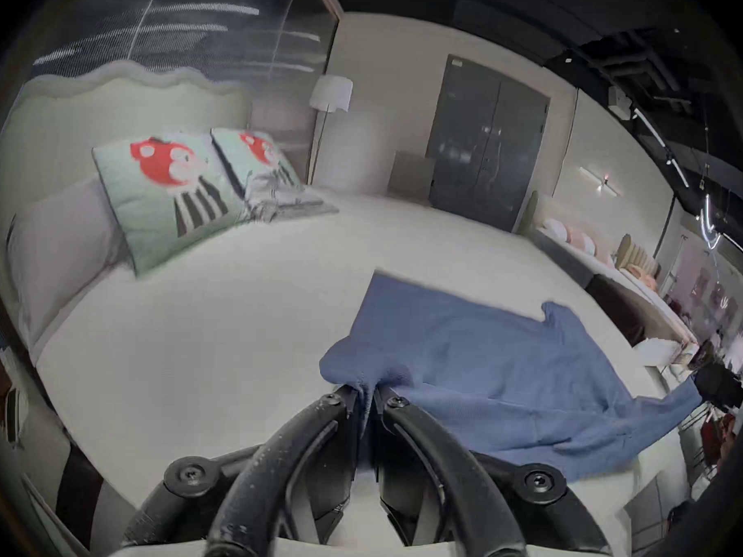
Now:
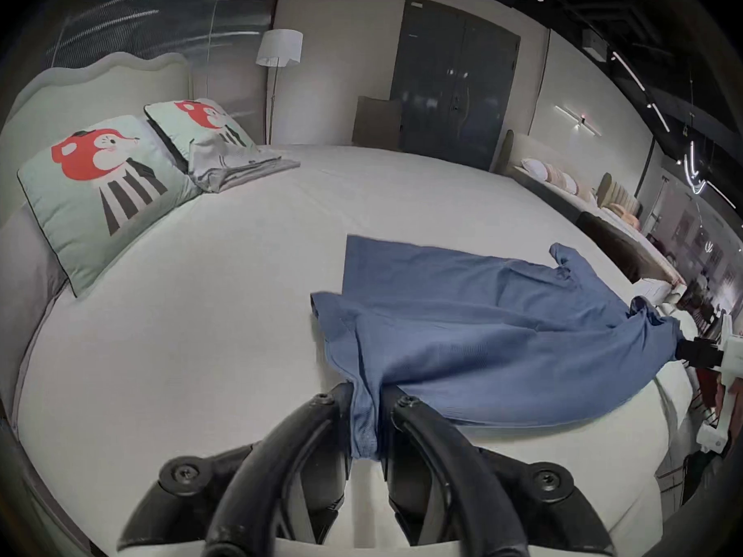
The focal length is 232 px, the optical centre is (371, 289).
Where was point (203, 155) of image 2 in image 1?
[258, 188]
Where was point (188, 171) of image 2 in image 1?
[244, 198]
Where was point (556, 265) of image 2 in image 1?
[543, 320]
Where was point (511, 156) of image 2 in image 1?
[534, 217]
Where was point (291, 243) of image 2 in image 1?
[326, 275]
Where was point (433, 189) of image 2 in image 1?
[448, 246]
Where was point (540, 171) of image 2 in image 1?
[560, 232]
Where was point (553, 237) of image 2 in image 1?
[549, 295]
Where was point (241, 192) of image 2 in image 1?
[287, 226]
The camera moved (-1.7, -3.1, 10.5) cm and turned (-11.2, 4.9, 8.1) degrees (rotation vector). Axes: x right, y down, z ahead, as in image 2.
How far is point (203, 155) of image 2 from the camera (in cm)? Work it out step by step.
In image 1: (258, 188)
Lens distortion: too large to triangulate
Depth ~ 50.5 cm
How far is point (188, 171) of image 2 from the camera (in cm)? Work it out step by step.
In image 1: (244, 198)
Lens distortion: too large to triangulate
Depth ~ 49.0 cm
